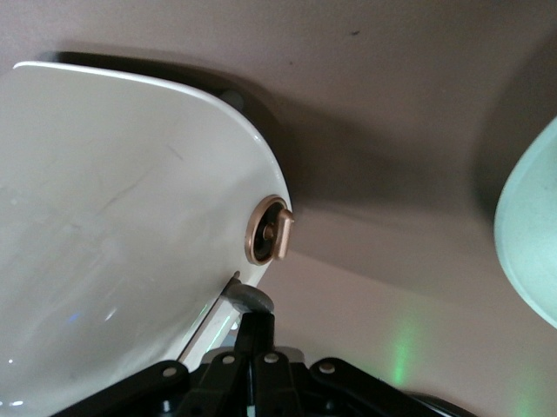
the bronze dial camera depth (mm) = 176
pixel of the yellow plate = yellow plate not visible
